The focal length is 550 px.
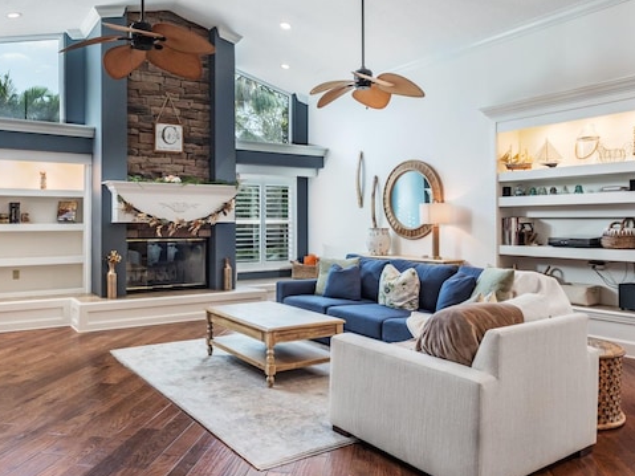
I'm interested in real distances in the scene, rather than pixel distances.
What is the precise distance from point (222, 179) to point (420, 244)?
2.74 meters

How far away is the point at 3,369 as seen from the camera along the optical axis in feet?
14.8

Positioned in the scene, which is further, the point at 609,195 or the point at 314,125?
the point at 314,125

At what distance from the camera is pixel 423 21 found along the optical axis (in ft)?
20.3

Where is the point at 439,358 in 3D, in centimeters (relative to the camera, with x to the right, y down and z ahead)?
(59, 59, 275)

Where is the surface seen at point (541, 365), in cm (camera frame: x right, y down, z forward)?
(107, 61, 277)

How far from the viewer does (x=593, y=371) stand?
311 cm

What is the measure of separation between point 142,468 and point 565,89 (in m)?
5.12

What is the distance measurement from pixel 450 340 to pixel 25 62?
21.4ft

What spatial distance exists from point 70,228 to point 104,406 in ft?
12.6

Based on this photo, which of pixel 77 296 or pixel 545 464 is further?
pixel 77 296

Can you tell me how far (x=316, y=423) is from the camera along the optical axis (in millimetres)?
3422

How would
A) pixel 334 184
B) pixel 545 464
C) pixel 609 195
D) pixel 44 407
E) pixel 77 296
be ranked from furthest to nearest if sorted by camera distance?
pixel 334 184 > pixel 77 296 > pixel 609 195 > pixel 44 407 > pixel 545 464

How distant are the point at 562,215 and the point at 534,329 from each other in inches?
142

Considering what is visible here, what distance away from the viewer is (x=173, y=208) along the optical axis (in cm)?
678

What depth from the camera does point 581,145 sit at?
19.0 ft

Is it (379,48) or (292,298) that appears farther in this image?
(379,48)

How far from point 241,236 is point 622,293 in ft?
17.4

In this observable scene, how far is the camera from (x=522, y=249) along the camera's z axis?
6032 millimetres

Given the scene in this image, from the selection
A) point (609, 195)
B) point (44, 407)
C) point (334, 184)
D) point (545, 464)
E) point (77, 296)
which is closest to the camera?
point (545, 464)

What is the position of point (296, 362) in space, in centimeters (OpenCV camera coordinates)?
(-17, 96, 431)

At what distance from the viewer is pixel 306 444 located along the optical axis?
3098mm

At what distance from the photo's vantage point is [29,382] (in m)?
4.18
